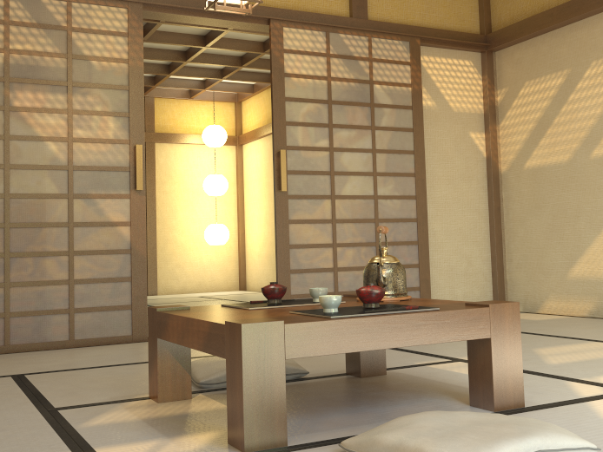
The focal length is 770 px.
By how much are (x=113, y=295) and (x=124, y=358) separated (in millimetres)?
871

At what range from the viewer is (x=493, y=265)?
6.49 metres

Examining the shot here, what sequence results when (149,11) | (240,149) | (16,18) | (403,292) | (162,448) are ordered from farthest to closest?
1. (240,149)
2. (149,11)
3. (16,18)
4. (403,292)
5. (162,448)

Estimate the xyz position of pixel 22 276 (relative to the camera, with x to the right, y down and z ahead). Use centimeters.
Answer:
(-170, 30, 480)

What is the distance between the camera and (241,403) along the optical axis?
215cm

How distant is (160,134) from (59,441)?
9251 mm

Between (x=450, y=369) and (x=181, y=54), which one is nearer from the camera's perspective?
(x=450, y=369)

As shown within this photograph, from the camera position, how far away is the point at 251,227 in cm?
1157

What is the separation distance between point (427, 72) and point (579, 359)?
336 cm

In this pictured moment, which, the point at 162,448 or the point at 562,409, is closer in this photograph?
the point at 162,448

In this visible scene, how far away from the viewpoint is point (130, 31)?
5.14 metres

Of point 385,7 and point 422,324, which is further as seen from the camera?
point 385,7

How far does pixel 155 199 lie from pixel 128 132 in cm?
623

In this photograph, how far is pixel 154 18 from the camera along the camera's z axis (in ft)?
17.8

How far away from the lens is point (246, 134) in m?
11.5

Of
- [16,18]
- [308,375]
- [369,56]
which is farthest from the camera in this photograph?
[369,56]

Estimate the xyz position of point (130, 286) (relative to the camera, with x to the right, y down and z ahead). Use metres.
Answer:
(-1.11, 0.39, 5.09)

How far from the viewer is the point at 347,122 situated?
5847mm

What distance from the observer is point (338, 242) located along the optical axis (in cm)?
577

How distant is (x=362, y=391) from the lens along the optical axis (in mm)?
2979

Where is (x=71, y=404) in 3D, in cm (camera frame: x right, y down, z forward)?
(-86, 67, 296)

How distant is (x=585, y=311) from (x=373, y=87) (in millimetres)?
2343

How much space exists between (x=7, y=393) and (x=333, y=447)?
67.7 inches
